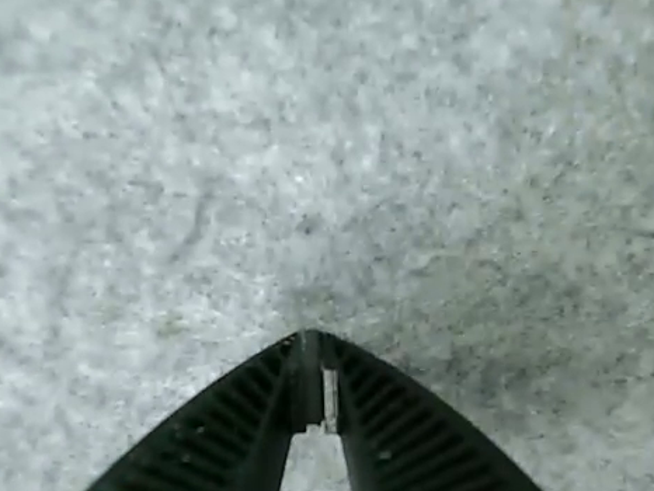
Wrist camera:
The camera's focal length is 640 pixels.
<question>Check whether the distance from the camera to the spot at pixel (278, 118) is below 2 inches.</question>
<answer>No</answer>
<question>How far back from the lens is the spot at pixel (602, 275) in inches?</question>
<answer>4.6 inches</answer>
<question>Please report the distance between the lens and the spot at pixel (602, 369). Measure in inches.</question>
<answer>4.8 inches</answer>
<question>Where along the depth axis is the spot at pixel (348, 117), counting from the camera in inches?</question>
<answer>4.3 inches</answer>
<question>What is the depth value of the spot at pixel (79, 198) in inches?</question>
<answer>4.4 inches</answer>
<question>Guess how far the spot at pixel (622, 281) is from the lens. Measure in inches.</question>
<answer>4.6 inches</answer>
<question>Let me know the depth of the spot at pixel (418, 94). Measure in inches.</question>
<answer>4.2 inches</answer>
